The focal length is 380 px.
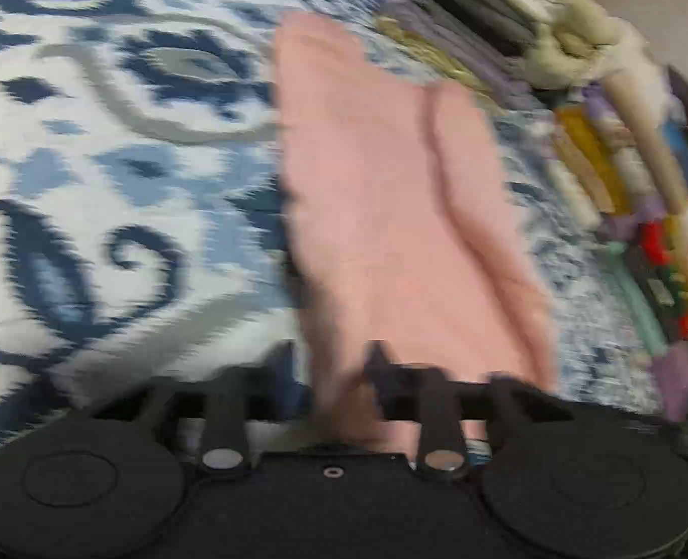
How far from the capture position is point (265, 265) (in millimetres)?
212

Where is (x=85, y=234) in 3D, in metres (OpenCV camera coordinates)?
(-0.127, -0.021, 0.152)

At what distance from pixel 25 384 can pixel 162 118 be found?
190 millimetres

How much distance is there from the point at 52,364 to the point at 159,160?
138 mm

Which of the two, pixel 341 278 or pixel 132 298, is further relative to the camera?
pixel 341 278

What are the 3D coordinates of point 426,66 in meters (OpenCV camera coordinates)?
(0.129, -0.322, 0.498)

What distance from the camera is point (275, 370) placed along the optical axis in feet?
0.348

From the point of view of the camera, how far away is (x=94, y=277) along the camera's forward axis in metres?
0.147

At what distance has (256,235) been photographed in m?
0.220

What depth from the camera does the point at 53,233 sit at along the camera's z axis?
0.140 m

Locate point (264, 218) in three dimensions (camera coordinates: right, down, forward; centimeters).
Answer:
(-4.9, -3.8, 23.0)

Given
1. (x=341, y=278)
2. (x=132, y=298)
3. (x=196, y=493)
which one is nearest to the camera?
(x=196, y=493)

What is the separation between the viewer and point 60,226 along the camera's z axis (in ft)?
0.474

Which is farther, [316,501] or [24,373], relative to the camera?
[24,373]

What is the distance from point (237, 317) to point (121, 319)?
60 millimetres

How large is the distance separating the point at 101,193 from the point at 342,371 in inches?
6.08

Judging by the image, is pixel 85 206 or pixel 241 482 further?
pixel 85 206

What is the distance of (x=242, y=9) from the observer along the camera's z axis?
0.409m

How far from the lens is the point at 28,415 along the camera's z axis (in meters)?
0.101

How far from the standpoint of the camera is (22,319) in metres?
0.116

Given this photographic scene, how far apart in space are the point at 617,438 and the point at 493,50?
0.589 meters

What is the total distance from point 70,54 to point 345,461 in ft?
1.046

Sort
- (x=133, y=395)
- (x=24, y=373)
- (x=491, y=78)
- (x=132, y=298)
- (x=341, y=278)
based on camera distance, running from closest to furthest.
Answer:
1. (x=133, y=395)
2. (x=24, y=373)
3. (x=132, y=298)
4. (x=341, y=278)
5. (x=491, y=78)
